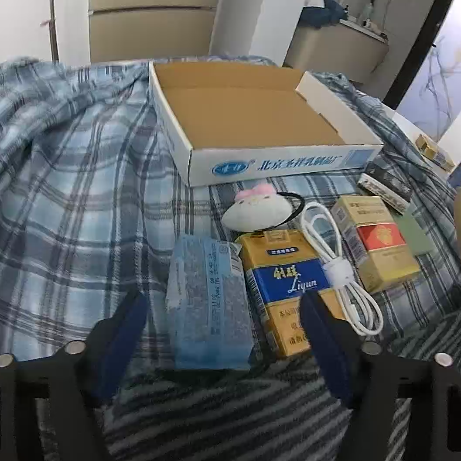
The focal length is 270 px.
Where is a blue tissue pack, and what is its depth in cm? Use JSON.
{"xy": [205, 300], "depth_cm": 13.5}
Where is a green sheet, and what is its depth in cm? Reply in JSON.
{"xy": [413, 230], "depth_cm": 24.4}
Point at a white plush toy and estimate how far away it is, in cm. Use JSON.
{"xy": [258, 208], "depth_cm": 17.2}
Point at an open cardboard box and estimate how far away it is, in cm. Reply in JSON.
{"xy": [267, 162], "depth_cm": 22.4}
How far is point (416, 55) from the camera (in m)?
1.268
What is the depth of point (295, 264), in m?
0.177
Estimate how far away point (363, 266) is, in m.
0.195
